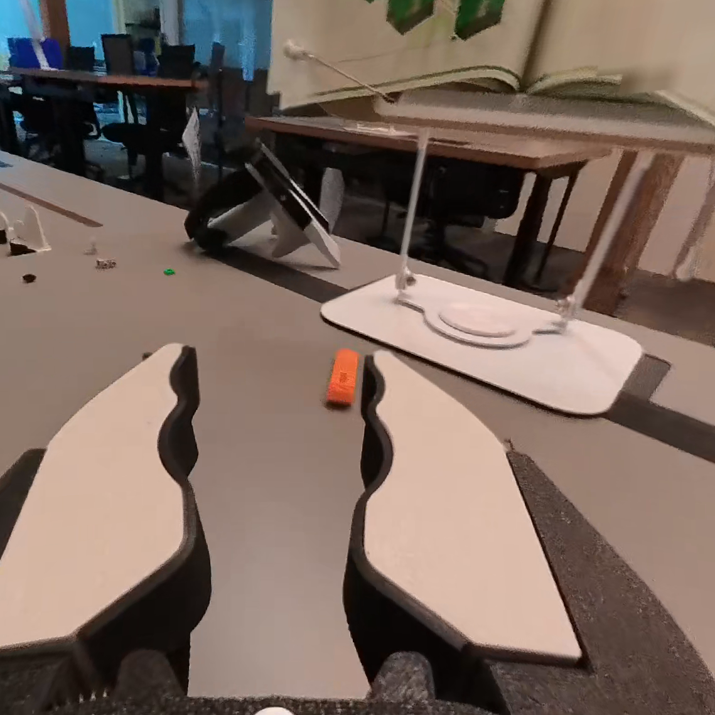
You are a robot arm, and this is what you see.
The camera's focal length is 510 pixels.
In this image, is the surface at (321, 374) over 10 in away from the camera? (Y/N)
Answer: Y
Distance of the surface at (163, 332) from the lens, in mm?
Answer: It's 371 mm away.
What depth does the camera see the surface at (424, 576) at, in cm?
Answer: 7.0 cm.
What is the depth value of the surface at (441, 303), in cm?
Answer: Maybe 47.2 cm.
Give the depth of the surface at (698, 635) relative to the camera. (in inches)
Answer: About 8.3 in.
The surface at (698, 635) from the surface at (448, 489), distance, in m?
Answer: Close to 0.188 m.
